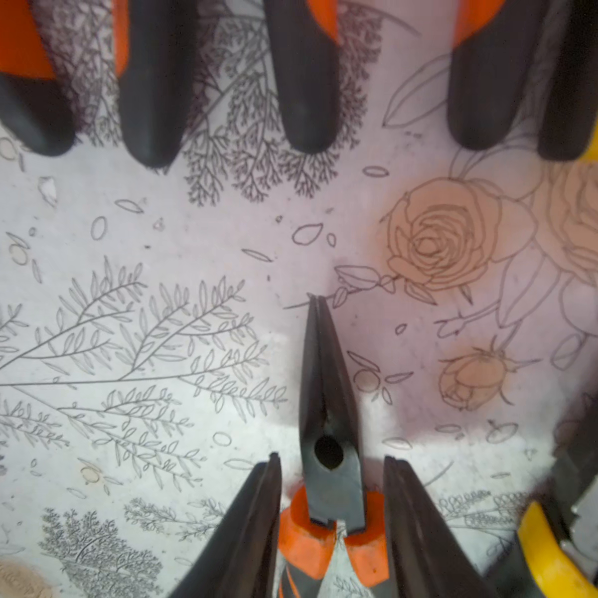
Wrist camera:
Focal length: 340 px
To line the gripper up with the pliers near column 585, row 549, it needs to move 72 mm right.
The up/down move of the end effector in its own frame that lines it up with the pliers near column 585, row 549 is 14 mm down.
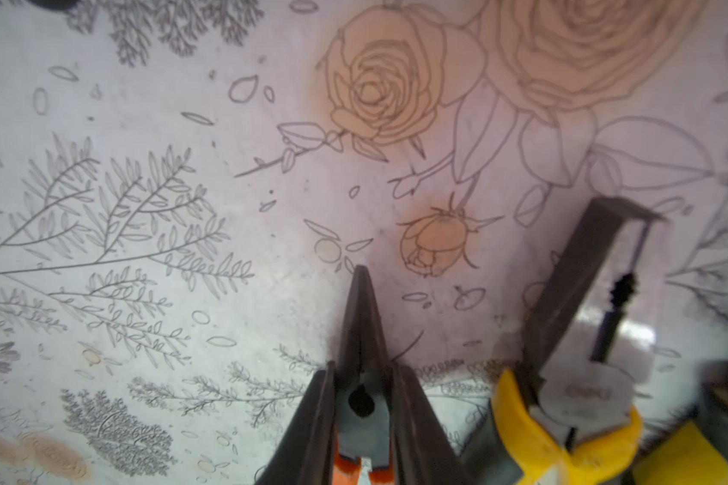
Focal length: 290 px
To line the gripper up with the pliers near column 364, row 414, it needs to move 1 mm right.
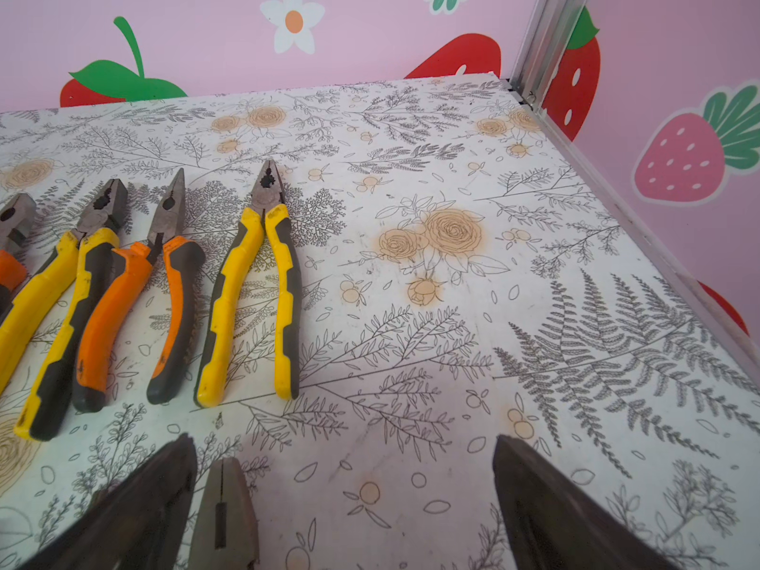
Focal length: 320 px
To line the gripper up with the yellow-and-black pliers near column 79, row 258, it needs to move 165 mm left.
